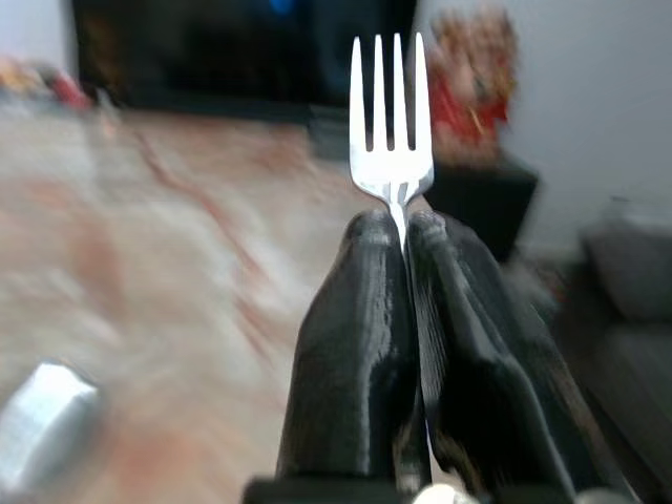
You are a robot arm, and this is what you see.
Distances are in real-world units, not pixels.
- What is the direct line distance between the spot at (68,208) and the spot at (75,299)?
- 16.7 cm
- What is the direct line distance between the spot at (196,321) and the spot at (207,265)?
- 7.9 cm
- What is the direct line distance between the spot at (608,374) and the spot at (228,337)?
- 95.0 cm
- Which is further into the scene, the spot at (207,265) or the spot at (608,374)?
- the spot at (608,374)
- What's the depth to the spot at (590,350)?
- 99.8 cm
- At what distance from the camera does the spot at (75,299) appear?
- 30.0 cm
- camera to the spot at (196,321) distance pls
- 29.7 cm
